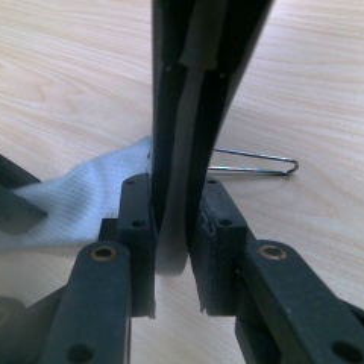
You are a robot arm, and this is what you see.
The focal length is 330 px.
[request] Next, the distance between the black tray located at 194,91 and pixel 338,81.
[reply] 9.0 inches
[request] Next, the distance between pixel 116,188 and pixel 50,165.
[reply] 2.8 inches
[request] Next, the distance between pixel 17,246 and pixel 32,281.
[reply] 1.0 inches
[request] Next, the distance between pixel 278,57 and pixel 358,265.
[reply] 6.9 inches
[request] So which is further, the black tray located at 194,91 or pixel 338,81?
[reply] Pixel 338,81
